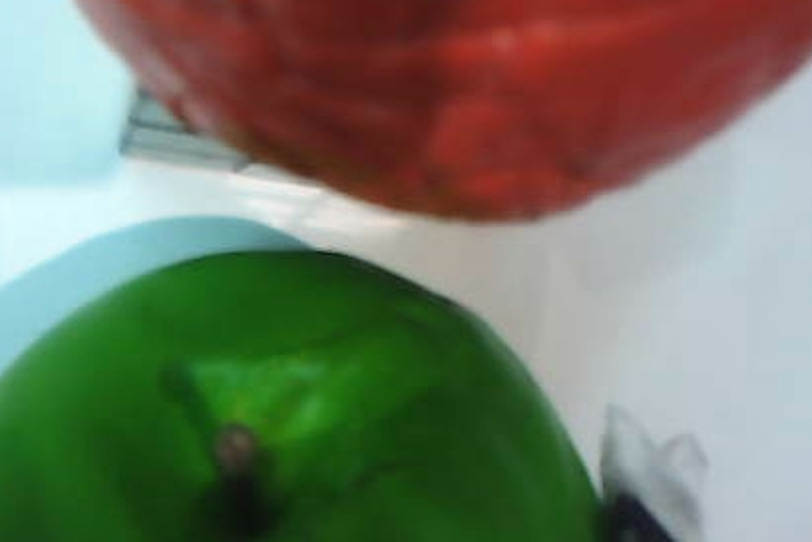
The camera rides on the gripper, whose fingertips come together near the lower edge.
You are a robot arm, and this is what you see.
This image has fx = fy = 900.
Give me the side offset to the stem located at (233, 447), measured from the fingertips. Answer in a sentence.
My estimate is 0.1 inches to the left.
